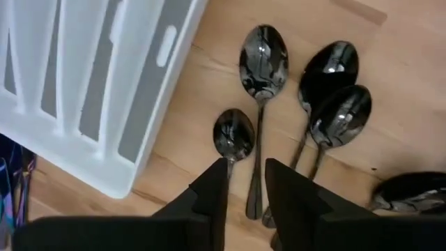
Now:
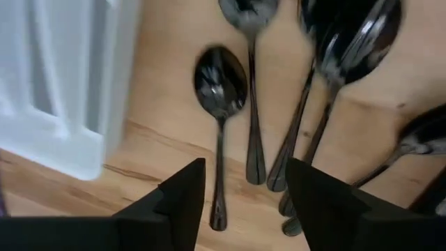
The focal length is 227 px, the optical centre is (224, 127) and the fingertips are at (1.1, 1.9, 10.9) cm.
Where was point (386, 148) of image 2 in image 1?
[362, 201]
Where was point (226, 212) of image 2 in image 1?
[225, 240]
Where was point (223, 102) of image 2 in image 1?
[234, 149]
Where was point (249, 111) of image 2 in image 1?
[254, 159]
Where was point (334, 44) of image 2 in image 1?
[322, 119]
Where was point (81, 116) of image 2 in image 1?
[117, 144]
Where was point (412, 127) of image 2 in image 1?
[382, 187]
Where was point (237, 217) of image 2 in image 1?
[233, 246]
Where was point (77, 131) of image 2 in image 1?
[111, 156]
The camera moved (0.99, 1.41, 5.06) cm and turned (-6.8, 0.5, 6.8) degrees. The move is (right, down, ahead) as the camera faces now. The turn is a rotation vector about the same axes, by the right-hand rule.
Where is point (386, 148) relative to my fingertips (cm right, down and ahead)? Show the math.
Same point in image 1: (362, 201)
Lens distortion: small
With the camera's turn undone = (362, 201) rotated by (6.8, -0.5, -6.8) degrees = (362, 156)
Parallax in x = 362 − 386 = -24 px
Pixels from centre = 362 − 224 = 138 px
Depth = (focal length × move right − pixels from centre × move ahead) / parallax = (227 × 0.99 − 138 × 5.06) / (-24) = (224.73 − 698.28) / (-24) = -473.55 / (-24) = 19.7 cm
Right of the camera = (x − centre x) × depth / focal length = (386 − 224) × 19.7 / 227 = 14.1 cm
Down from the camera = (y − centre y) × depth / focal length = (148 − 127) × 19.7 / 227 = 1.8 cm
Offset = (right, down, depth) − fingertips = (14.1, 1.8, 19.7) − (1.1, 1.9, 10.9) = (13.0, -0.1, 8.8) cm
Would the fingertips close on that exact spot? no
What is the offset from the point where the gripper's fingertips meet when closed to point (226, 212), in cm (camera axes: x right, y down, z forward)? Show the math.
Same point in image 1: (225, 240)
Lens distortion: small
With the camera's turn undone = (225, 240) rotated by (6.8, -0.5, -6.8) degrees = (234, 207)
Parallax in x = 234 − 226 = 8 px, too small to triangulate
Depth ≈ 25.1 cm
Right of the camera = (x − centre x) × depth / focal length = (226 − 224) × 25.1 / 227 = 0.2 cm
Down from the camera = (y − centre y) × depth / focal length = (212 − 127) × 25.1 / 227 = 9.4 cm
Offset = (right, down, depth) − fingertips = (0.2, 9.4, 25.1) − (1.1, 1.9, 10.9) = (-0.9, 7.5, 14.2) cm
Would the fingertips close on that exact spot? no
